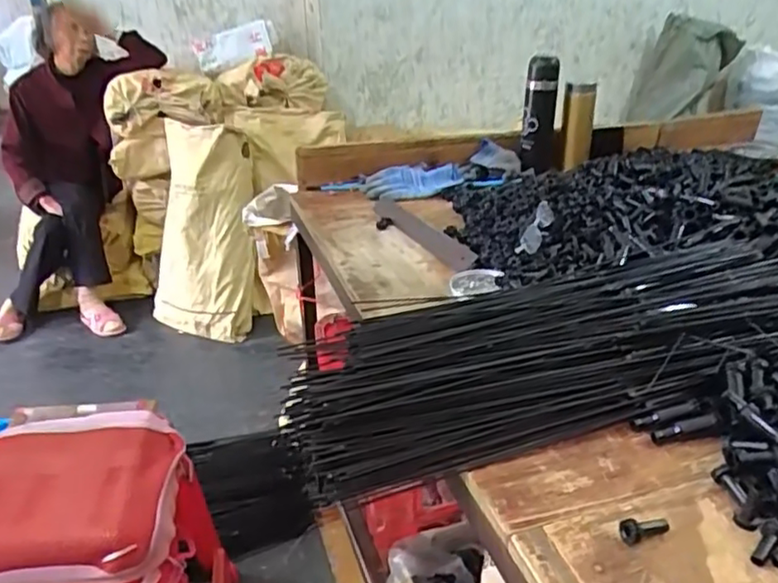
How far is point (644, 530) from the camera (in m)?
0.492
